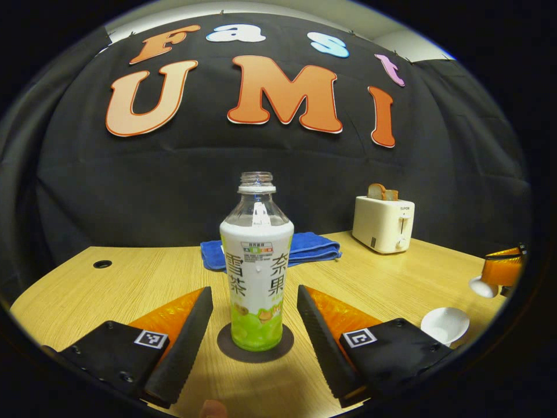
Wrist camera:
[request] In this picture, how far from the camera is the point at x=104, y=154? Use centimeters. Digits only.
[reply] 34.0
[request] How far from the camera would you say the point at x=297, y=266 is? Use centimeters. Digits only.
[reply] 40.9
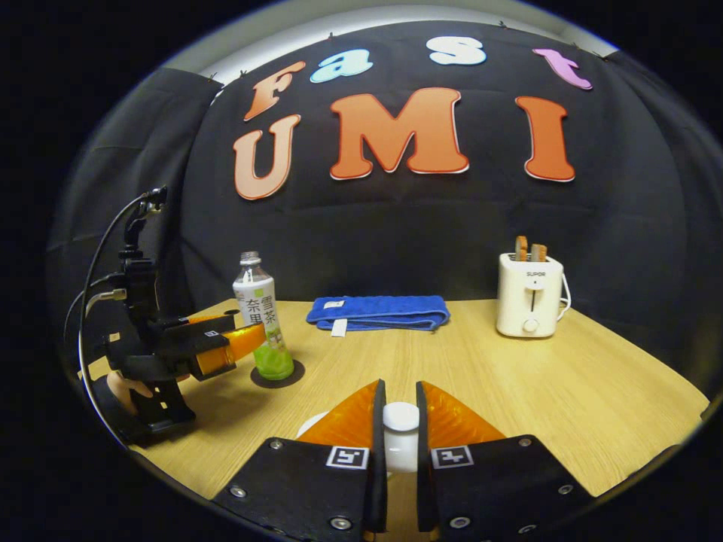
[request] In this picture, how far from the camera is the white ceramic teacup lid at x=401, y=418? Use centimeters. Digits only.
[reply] 10.1
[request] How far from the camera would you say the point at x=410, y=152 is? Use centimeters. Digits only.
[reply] 57.4
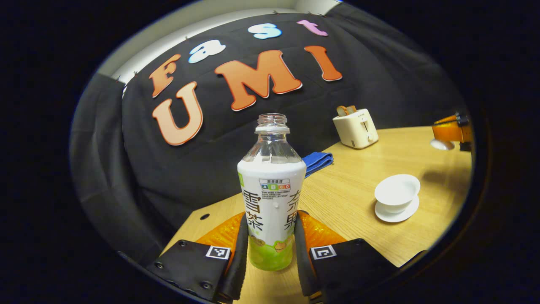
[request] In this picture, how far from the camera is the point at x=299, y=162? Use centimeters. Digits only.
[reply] 10.2
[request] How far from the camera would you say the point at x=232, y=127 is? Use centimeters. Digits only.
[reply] 59.5
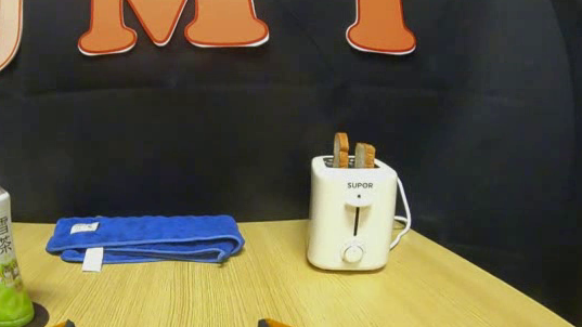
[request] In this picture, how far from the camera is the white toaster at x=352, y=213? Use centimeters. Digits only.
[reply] 48.9
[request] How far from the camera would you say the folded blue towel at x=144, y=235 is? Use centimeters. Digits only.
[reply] 53.5
